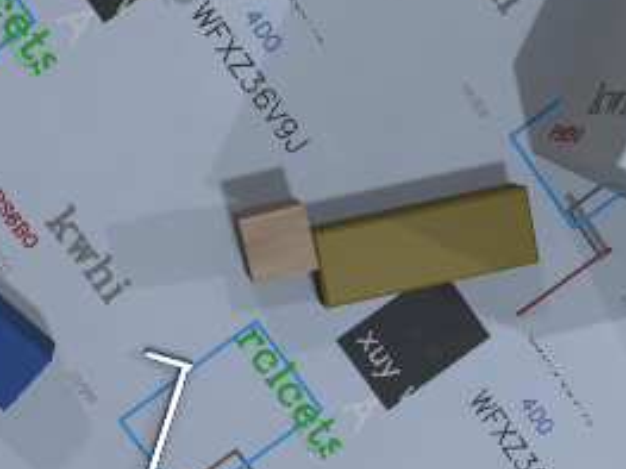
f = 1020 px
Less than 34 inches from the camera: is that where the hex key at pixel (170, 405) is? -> yes
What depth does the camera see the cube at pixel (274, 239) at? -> 13.6 inches
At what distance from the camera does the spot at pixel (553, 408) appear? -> 15.6 inches
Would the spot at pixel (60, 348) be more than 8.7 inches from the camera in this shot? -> yes
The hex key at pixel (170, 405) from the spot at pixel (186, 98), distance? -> 4.3 inches
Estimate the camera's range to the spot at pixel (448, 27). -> 14.5 inches
